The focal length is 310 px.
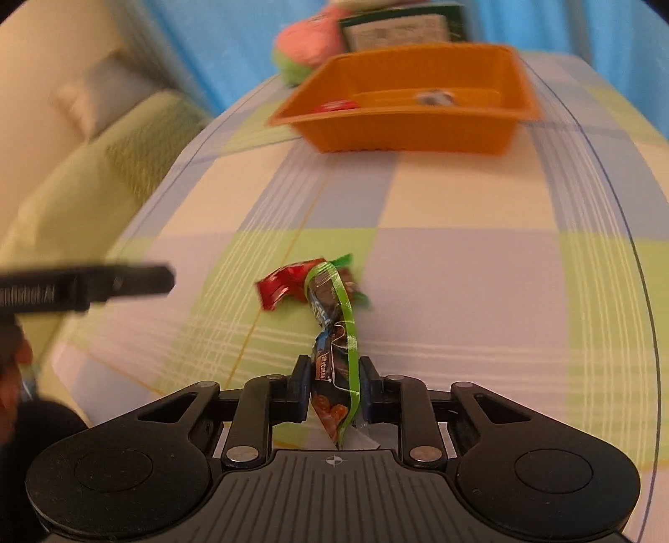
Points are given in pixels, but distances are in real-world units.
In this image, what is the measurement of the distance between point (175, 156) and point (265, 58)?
525mm

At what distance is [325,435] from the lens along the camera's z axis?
167 mm

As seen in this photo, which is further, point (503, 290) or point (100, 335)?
point (100, 335)

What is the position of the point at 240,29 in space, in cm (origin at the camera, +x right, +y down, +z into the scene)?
(-34.0, -94.5, 81.2)

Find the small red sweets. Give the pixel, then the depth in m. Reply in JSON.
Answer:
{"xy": [284, 282], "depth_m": 0.224}

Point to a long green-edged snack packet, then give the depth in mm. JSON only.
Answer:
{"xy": [335, 355], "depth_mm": 131}

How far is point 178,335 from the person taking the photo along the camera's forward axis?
0.251 metres

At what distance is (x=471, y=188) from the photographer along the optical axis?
24.1 centimetres

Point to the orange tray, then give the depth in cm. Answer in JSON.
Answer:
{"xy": [418, 134], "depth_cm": 26.5}

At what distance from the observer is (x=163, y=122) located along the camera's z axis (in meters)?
1.011

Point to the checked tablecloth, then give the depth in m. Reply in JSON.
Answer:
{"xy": [460, 272], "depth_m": 0.201}

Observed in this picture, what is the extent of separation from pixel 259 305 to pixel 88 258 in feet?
3.967

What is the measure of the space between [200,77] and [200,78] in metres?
0.011

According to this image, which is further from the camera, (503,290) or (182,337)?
(182,337)

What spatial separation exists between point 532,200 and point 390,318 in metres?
0.158

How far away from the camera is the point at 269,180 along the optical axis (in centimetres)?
34.4

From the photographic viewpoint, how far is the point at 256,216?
31.0 centimetres

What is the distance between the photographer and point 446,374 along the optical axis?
0.167 metres

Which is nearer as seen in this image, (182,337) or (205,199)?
(182,337)

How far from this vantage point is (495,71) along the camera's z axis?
29.4cm

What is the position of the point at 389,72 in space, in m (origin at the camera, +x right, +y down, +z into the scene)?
(0.080, -0.306, 0.362)
